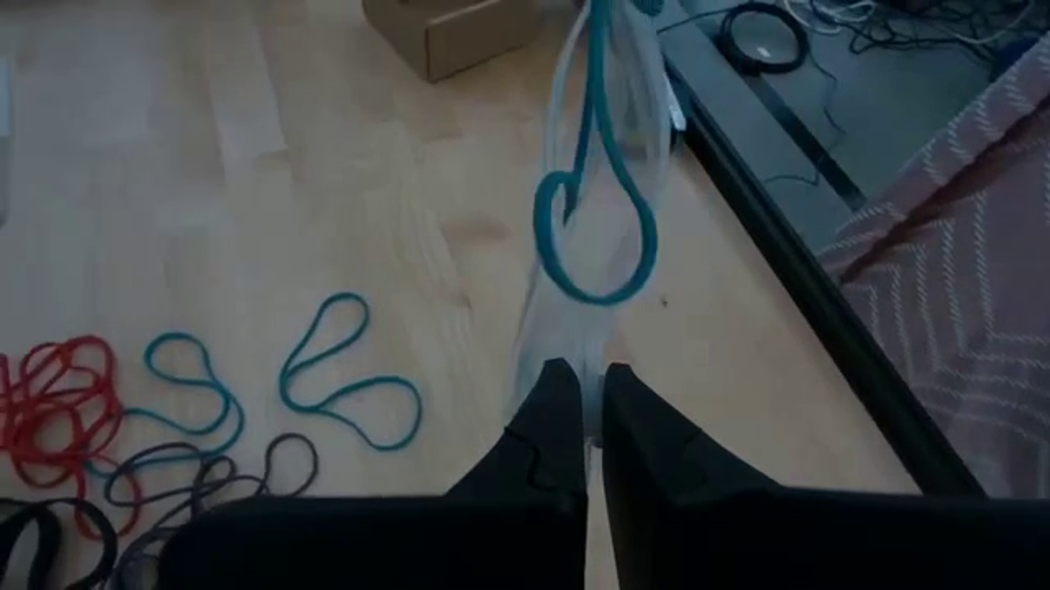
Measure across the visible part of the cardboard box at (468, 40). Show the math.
True span ≈ 12.1 cm
Edges: (388, 40), (530, 40)
Span in pixels = 530 - 388 = 142 px
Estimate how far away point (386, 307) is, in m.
0.33
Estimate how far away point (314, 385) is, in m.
0.31
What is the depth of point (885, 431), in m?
0.33
